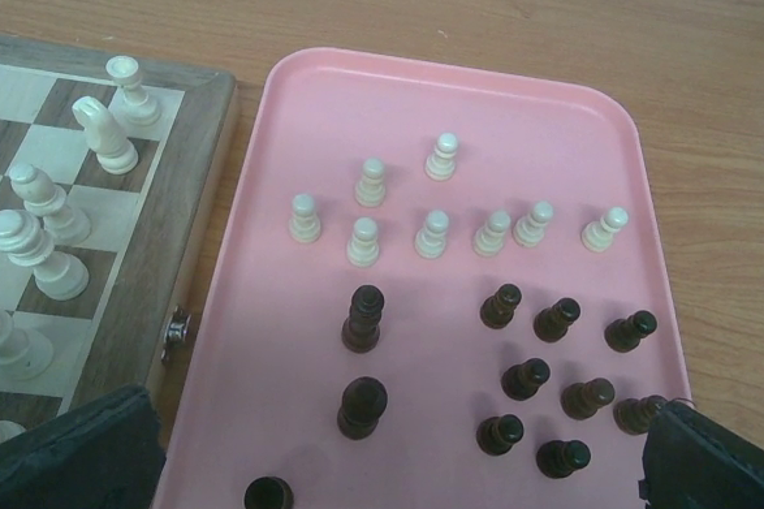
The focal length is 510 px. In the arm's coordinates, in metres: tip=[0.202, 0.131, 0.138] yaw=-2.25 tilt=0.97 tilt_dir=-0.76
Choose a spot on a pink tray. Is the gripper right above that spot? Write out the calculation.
Pink tray: pixel (413, 491)
Where the gripper would land: (370, 482)
Error right in the image: about 0.018 m
Error up in the image: about -0.003 m
Image right, in the arm's axes = (cos(yaw), sin(yaw)) = (cos(-2.25), sin(-2.25)) = (-0.628, -0.778)
Image up, in the arm's axes = (-sin(yaw), cos(yaw)) = (0.778, -0.628)
Move = error right * image right + error up * image up = 0.018 * (-0.628, -0.778) + (-0.003) * (0.778, -0.628) = (-0.014, -0.012) m
Goal = tip + move = (0.202, 0.131) + (-0.014, -0.012) = (0.188, 0.119) m
Distance to move = sqrt((-0.014)^2 + (-0.012)^2) = 0.018 m
Lined up (within 0.02 m)? 0.018 < 0.02, so yes
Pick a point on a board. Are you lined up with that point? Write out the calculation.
Board: pixel (149, 214)
Where the gripper would land: (370, 482)
Error right in the image: about -0.105 m
Error up in the image: about 0.105 m
Image right, in the arm's axes = (cos(yaw), sin(yaw)) = (cos(-2.25), sin(-2.25)) = (-0.628, -0.778)
Image up, in the arm's axes = (-sin(yaw), cos(yaw)) = (0.778, -0.628)
Move = error right * image right + error up * image up = -0.105 * (-0.628, -0.778) + 0.105 * (0.778, -0.628) = (0.148, 0.016) m
Goal = tip + move = (0.202, 0.131) + (0.148, 0.016) = (0.350, 0.147) m
Distance to move = sqrt(0.148^2 + 0.016^2) = 0.149 m
Lined up (within 0.02 m)? 0.149 >= 0.02, so no
